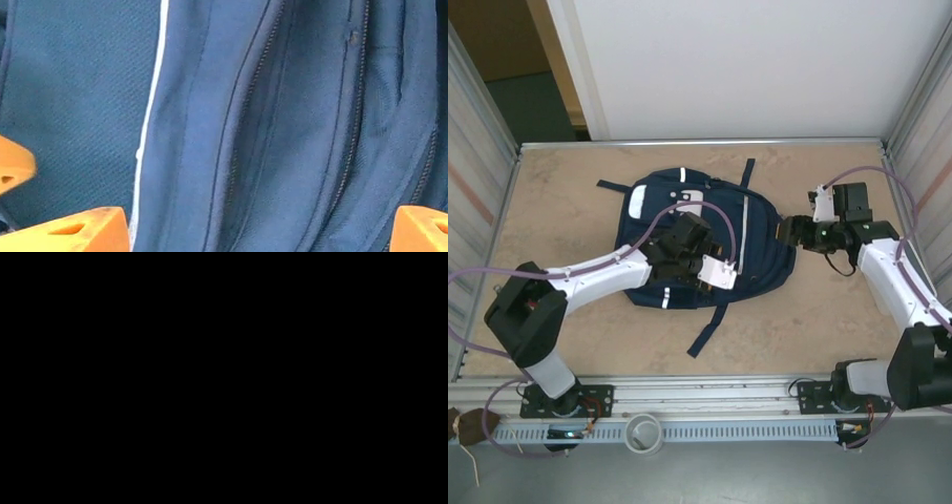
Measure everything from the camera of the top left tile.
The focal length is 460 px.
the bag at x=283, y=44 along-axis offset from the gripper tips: 3.6 inches
